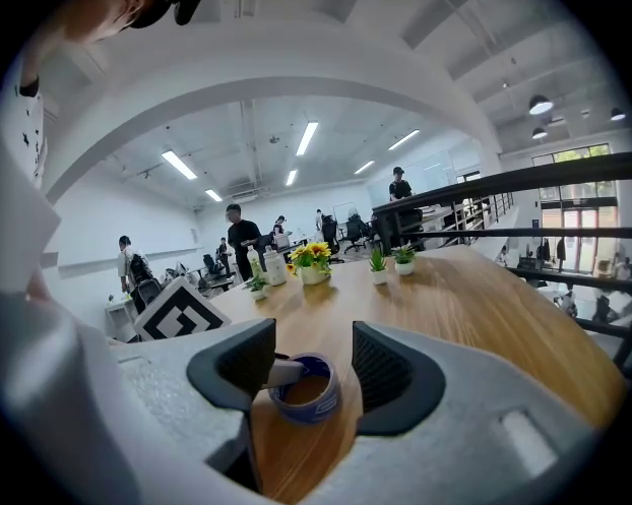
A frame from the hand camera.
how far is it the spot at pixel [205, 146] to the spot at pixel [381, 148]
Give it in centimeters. 533.3 centimeters.
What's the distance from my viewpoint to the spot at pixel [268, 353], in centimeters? 8.5 centimeters.
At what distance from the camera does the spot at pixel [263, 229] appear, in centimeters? 546.0 centimeters.
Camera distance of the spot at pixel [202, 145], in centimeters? 245.2 centimeters.
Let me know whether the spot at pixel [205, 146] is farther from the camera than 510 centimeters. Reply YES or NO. NO.
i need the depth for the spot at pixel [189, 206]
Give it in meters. 4.667 meters.
